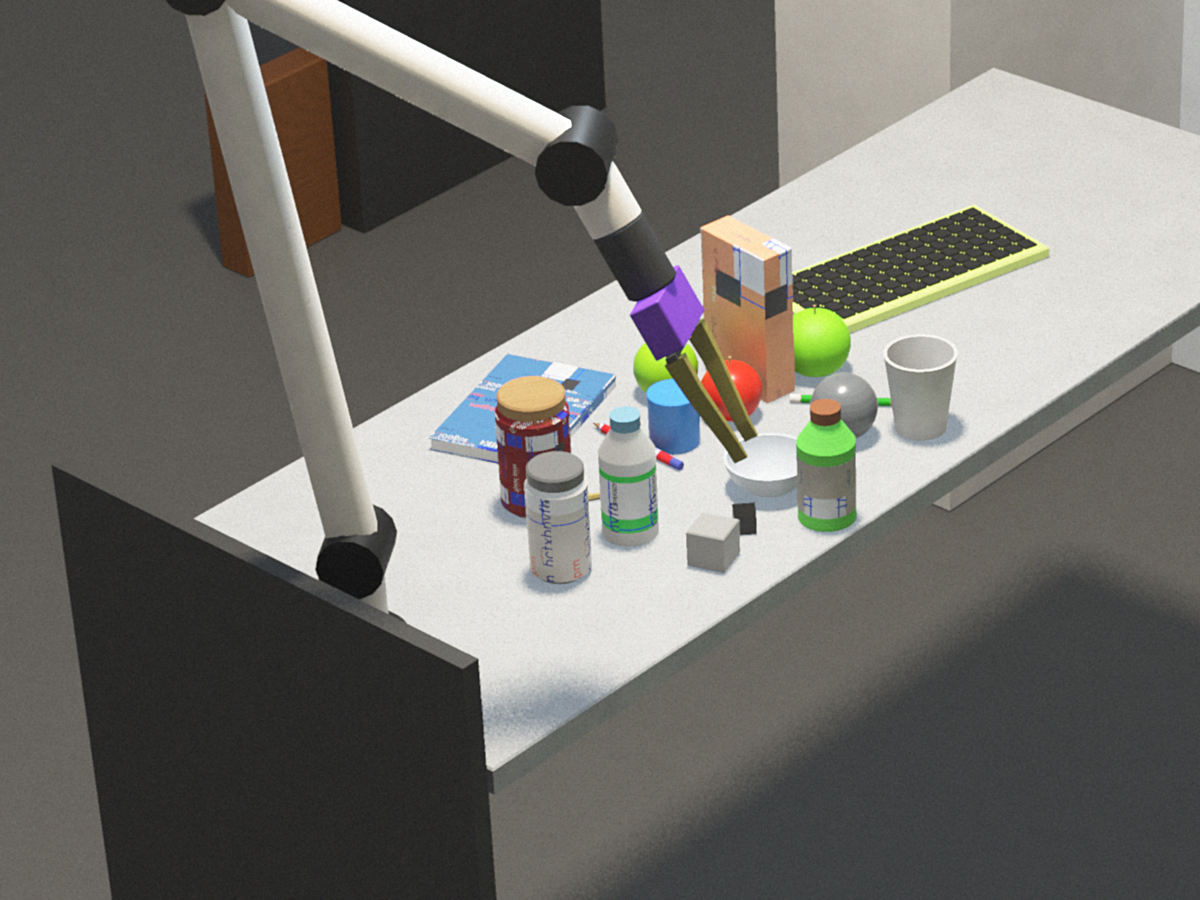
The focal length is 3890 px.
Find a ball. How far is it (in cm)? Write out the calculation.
Pixel: (850, 400)
Opposite edges: (823, 380), (874, 420)
Apparent size = √((874 - 823)² + (420 - 380)²) = 65 px
Real size ≈ 6.5 cm
Depth = focal length × real size / apparent size = 3890 × 6.5 / 65 = 389.0 cm
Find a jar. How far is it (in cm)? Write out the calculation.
Pixel: (558, 517)
Opposite edges: (554, 451), (561, 583)
Apparent size = √((561 - 554)² + (583 - 451)²) = 132 px
Real size ≈ 12.7 cm
Depth = focal length × real size / apparent size = 3890 × 12.7 / 132 = 374.3 cm
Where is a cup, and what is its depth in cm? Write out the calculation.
Pixel: (920, 384)
Opposite edges: (920, 335), (920, 440)
Apparent size = 440 - 335 = 105 px
Real size ≈ 10.7 cm
Depth = focal length × real size / apparent size = 3890 × 10.7 / 105 = 396.4 cm
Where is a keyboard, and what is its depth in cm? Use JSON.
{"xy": [914, 267], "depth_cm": 419.0}
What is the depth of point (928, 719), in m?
5.043
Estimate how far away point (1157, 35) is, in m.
5.469
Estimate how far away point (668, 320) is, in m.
3.358
